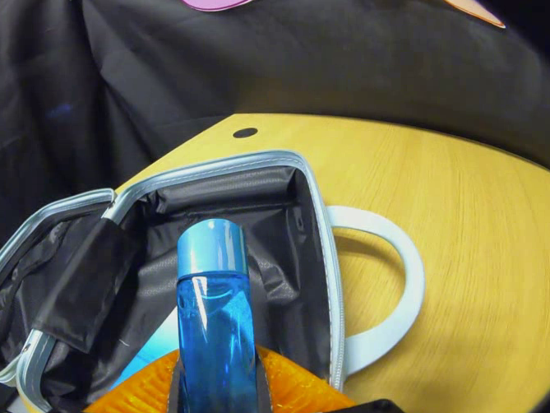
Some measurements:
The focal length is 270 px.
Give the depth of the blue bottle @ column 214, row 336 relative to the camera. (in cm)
10.2cm
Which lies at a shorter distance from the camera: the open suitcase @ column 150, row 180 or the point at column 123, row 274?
the point at column 123, row 274
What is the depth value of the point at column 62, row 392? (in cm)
10.5cm
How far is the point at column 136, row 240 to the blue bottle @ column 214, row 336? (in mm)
211mm
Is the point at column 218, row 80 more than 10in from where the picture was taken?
yes
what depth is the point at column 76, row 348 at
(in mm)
136mm
